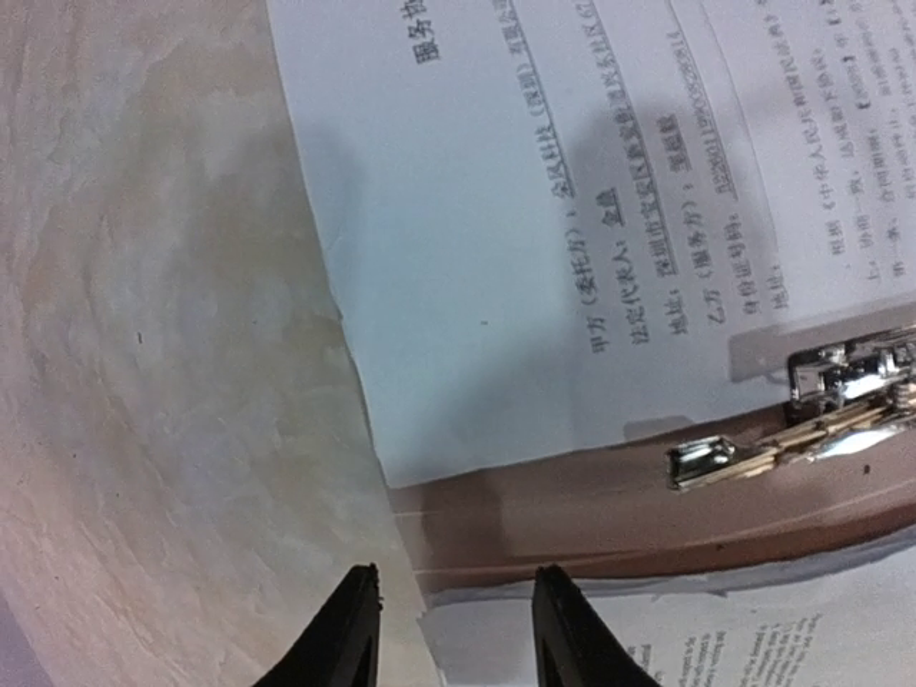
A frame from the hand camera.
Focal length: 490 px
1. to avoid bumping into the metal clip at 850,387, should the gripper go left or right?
Left.
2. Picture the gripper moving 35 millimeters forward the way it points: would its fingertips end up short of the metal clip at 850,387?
No.
